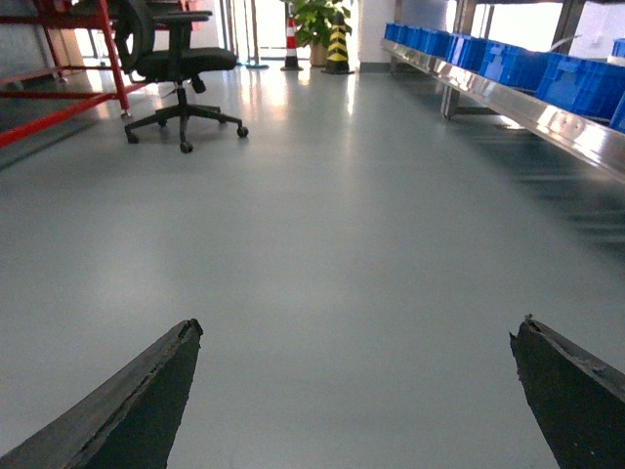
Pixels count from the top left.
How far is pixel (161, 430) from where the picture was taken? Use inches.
roughly 3 in

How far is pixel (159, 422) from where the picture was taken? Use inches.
roughly 3 in

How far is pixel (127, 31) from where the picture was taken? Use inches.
roughly 74 in

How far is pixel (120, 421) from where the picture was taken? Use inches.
roughly 3 in

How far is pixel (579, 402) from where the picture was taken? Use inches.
roughly 3 in

